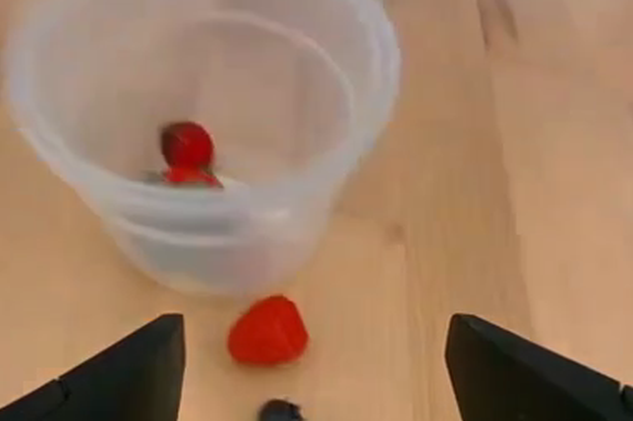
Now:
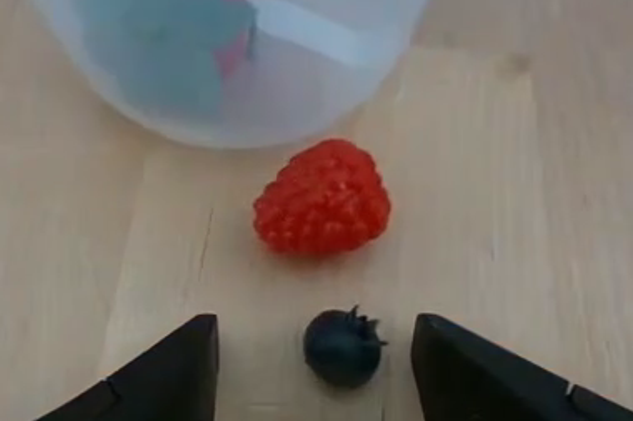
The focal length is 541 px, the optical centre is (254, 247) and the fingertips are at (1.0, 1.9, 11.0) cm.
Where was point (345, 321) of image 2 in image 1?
[280, 406]
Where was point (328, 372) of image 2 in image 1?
out of view
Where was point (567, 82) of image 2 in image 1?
[426, 245]
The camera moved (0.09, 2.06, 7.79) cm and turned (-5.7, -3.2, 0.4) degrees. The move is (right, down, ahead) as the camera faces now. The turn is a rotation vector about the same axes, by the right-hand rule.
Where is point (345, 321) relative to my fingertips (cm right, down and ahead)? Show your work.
Match in image 1: (280, 406)
Lens distortion: small
With the camera's turn undone = (280, 406) rotated by (5.7, 3.2, -0.4) degrees = (310, 349)
Disparity in x = 310 - 345 = -35 px
Pixels from centre = 310 - 254 = 56 px
Depth = (focal length × move right - pixels from centre × move ahead) / disparity = (541 × 0.09 - 56 × 7.79) / (-35) = (48.69 - 436.24) / (-35) = -387.55 / (-35) = 11.1 cm
Right of the camera = (x - centre x) × depth / focal length = (345 - 254) × 11.1 / 541 = 1.9 cm
Down from the camera = (y - centre y) × depth / focal length = (321 - 247) × 11.1 / 541 = 1.5 cm
Offset = (right, down, depth) - fingertips = (1.9, 1.5, 11.1) - (1.0, 1.9, 11.0) = (0.9, -0.4, 0.1) cm
Between the fingers? yes
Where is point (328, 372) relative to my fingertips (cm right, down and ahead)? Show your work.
Match in image 1: out of view, so can't triangulate
Depth ≈ 10.9 cm
Right of the camera = (x - centre x) × depth / focal length = (328 - 254) × 10.9 / 541 = 1.5 cm
Down from the camera = (y - centre y) × depth / focal length = (372 - 247) × 10.9 / 541 = 2.5 cm
Offset = (right, down, depth) - fingertips = (1.5, 2.5, 10.9) - (1.0, 1.9, 11.0) = (0.5, 0.6, -0.1) cm
Between the fingers? yes
